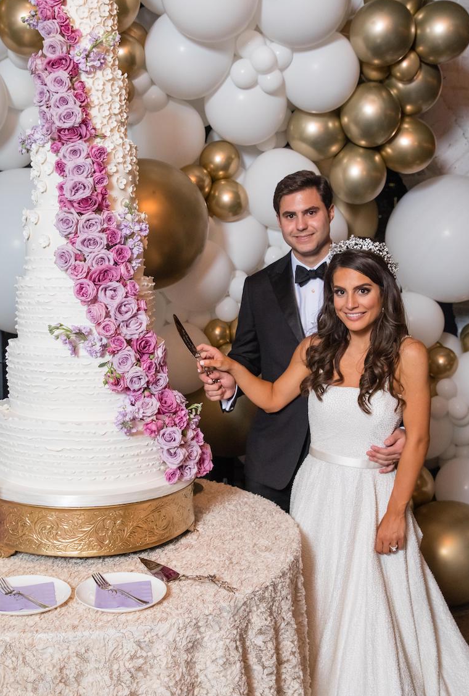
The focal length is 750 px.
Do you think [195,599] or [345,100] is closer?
[195,599]

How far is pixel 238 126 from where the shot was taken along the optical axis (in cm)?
334

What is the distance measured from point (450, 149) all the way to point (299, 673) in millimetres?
3400

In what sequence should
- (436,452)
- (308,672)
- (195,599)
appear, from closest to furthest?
(195,599) → (308,672) → (436,452)

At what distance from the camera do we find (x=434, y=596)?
2.47m

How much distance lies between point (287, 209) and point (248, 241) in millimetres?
661

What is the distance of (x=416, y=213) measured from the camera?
145 inches

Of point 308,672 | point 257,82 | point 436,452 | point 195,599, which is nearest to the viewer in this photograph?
point 195,599

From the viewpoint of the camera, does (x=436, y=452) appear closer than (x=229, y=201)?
No

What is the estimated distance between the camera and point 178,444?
200cm

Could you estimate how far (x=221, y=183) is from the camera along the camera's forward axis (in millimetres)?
3416

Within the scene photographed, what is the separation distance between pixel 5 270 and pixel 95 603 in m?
1.59

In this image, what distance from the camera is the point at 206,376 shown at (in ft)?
8.47

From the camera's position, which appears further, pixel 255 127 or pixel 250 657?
pixel 255 127

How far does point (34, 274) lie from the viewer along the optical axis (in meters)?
1.98

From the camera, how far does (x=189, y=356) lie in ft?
10.7

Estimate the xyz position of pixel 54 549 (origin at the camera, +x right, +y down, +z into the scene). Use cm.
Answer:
(-45, 51, 187)

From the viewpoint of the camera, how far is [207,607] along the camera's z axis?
1.64 meters

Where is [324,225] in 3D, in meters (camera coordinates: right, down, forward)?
(0.34, -0.46, 2.85)

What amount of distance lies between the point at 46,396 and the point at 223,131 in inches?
73.5

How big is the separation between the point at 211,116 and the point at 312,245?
0.92m

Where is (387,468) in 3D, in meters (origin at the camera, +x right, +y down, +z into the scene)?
(0.50, 0.39, 2.43)

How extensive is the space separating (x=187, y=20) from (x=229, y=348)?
1.39 meters
